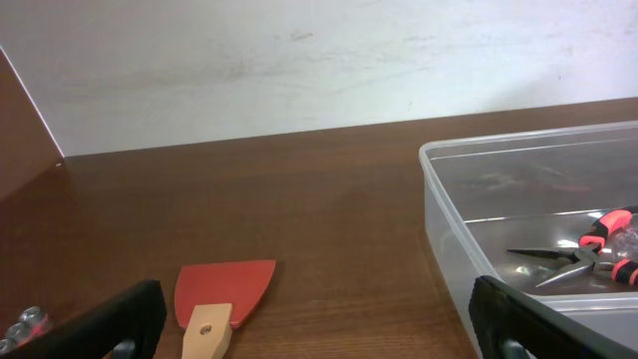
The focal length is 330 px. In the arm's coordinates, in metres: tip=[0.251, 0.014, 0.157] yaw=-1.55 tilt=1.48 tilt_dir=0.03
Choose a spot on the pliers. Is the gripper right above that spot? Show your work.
Pliers: pixel (588, 258)
Going straight down, the gripper lands: below the picture
Gap right in the picture ≈ 0.219 m
Gap up in the picture ≈ 0.139 m
Picture right, in the arm's axes = (cos(yaw), sin(yaw)) = (cos(-1.55), sin(-1.55)) = (0.021, -1.000)
Picture up, in the arm's axes = (-sin(yaw), cos(yaw)) = (1.000, 0.021)
Move = gap right × picture right + gap up × picture up = 0.219 × (0.021, -1.000) + 0.139 × (1.000, 0.021) = (0.144, -0.216) m
Goal = tip + move = (0.251, 0.014) + (0.144, -0.216) = (0.395, -0.202) m
Distance to move = √(0.144² + (-0.216)²) = 0.260 m
Lined up (within 0.02 m)? 0.260 ≥ 0.02, so no
